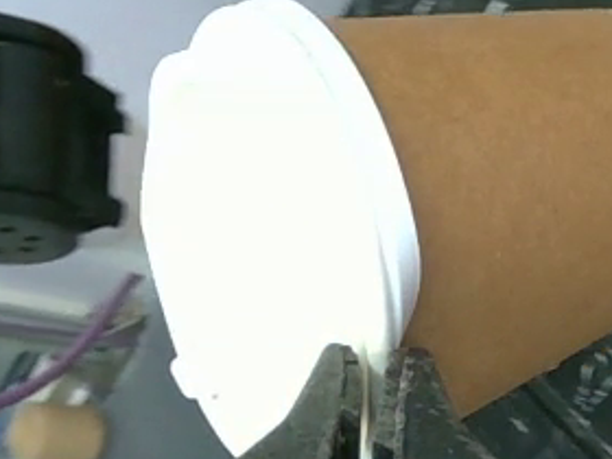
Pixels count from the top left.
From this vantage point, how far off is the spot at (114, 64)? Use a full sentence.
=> The spot at (114, 64) sits 83.6cm from the camera.
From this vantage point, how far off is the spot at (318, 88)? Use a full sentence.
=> The spot at (318, 88) sits 14.0cm from the camera.
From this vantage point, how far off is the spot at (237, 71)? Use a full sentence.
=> The spot at (237, 71) sits 15.9cm from the camera.
